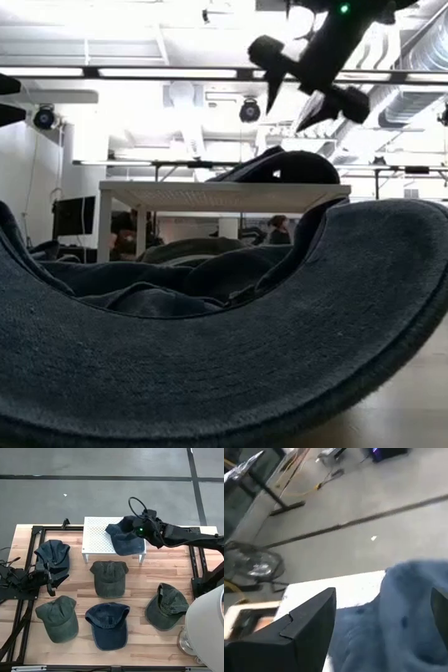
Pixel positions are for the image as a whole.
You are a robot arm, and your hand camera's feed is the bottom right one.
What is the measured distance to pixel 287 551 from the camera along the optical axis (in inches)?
98.07

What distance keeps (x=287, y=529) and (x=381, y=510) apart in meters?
1.40

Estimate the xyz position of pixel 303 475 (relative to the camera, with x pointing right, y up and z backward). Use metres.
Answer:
(-0.570, 1.512, -3.730)

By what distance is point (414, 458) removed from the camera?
213.1cm

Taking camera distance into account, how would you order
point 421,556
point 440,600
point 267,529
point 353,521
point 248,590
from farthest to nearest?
point 267,529, point 248,590, point 353,521, point 421,556, point 440,600

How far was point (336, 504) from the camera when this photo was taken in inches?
97.93

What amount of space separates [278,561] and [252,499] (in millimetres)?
2756

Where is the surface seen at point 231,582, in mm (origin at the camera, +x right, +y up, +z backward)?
(-1139, -250, -2418)

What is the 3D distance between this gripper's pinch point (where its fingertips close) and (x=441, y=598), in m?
0.03

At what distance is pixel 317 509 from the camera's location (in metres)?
2.69

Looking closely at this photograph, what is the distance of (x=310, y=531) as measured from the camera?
2.44 meters

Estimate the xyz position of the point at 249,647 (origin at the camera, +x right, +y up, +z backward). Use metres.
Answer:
(-0.017, -0.017, -0.042)

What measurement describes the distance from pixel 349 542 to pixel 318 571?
1.297 ft

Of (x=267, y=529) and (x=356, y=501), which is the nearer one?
(x=356, y=501)

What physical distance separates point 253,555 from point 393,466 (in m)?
1.81

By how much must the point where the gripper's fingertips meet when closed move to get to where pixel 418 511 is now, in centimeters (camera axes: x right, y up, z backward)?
(67.7, 43.9, -153.1)

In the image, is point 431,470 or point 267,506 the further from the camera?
point 267,506

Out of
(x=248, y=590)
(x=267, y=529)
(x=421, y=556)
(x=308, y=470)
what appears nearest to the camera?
(x=421, y=556)

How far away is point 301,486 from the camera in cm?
345.4

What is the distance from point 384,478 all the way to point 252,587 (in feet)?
6.30

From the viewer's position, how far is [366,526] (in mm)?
1919

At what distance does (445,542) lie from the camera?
130.9 centimetres

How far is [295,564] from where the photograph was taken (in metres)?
2.22

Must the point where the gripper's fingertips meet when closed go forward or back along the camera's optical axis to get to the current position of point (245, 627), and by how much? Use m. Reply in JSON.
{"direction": "forward", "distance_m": 0.480}

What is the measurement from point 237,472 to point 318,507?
976mm

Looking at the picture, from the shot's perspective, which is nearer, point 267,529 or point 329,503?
point 329,503

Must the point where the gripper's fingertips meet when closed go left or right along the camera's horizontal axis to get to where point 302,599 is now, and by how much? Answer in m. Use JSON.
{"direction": "left", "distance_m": 0.078}
